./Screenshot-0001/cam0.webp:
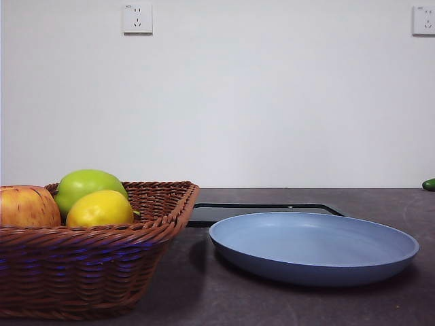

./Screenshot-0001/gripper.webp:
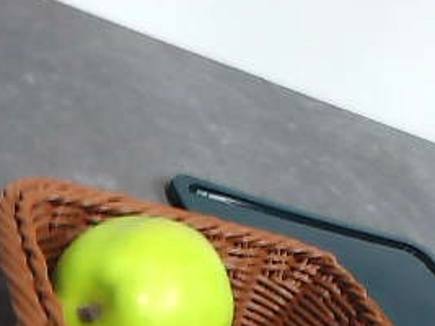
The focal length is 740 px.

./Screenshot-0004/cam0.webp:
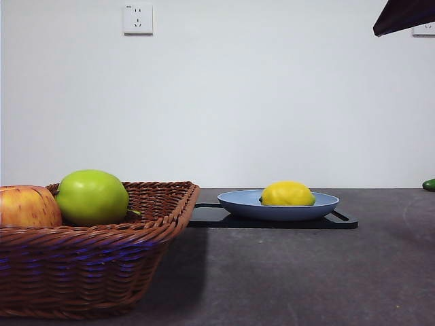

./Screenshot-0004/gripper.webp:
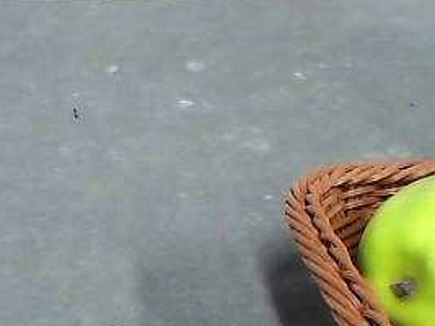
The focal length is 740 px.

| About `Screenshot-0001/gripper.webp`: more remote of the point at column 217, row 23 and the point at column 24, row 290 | the point at column 217, row 23 |
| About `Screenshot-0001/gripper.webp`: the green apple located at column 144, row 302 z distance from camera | 25.6 cm |
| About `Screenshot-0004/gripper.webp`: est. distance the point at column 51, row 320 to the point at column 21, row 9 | 45.7 cm |
